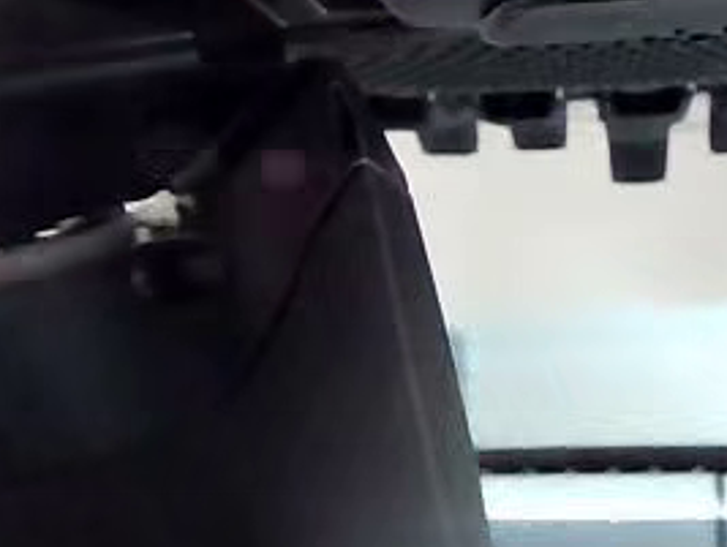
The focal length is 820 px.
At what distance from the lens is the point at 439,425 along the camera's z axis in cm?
7.8

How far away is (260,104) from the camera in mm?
63

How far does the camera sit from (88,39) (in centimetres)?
6.2

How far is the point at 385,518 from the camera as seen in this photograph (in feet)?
0.234

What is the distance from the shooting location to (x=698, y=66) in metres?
0.084

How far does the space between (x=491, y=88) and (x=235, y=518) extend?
0.051 meters

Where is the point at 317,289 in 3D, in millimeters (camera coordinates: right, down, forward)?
(-3, 1, 64)

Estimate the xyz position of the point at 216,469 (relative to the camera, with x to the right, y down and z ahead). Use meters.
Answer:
(-0.010, 0.013, 0.060)

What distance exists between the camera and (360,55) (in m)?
0.077

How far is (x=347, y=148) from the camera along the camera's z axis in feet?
0.222

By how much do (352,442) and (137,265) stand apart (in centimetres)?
2.3

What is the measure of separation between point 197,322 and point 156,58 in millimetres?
20

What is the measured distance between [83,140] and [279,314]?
0.063 feet

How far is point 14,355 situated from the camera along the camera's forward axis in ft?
0.180

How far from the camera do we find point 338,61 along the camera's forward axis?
7.3 cm

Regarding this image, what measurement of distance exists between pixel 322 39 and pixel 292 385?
3.0cm

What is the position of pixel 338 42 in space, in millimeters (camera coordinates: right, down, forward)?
(-2, -21, 73)

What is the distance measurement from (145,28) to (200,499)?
0.110 feet
